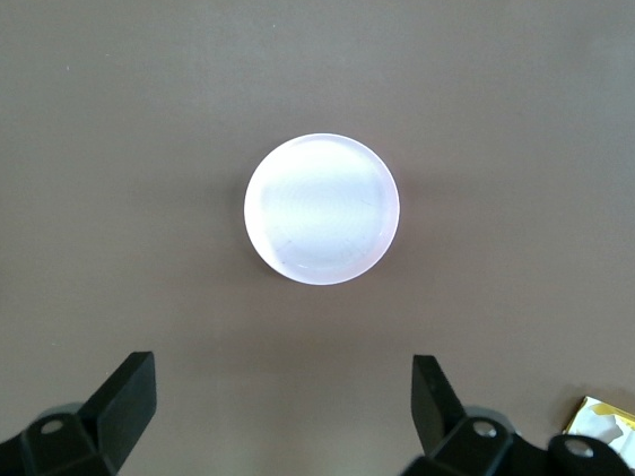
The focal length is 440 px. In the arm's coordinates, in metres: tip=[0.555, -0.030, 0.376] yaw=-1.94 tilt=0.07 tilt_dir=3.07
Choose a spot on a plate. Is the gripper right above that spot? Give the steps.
Plate: pixel (322, 198)
Going straight down, the gripper lands at: (298, 199)
Gap right in the picture ~ 0.029 m
Gap up in the picture ~ 0.000 m
Picture right, in the arm's axes = (cos(yaw), sin(yaw)) = (cos(-1.94), sin(-1.94)) = (-0.361, -0.933)
Picture up, in the arm's axes = (-sin(yaw), cos(yaw)) = (0.933, -0.361)
Move = gap right * picture right + gap up * picture up = 0.029 * (-0.361, -0.933) + 0.000 * (0.933, -0.361) = (-0.010, -0.027) m
Target = tip + move = (0.555, -0.030) + (-0.010, -0.027) = (0.545, -0.057) m
Length of the move = sqrt((-0.010)**2 + (-0.027)**2) = 0.029 m
Lined up (within 0.02 m)? 0.029 >= 0.02, so no
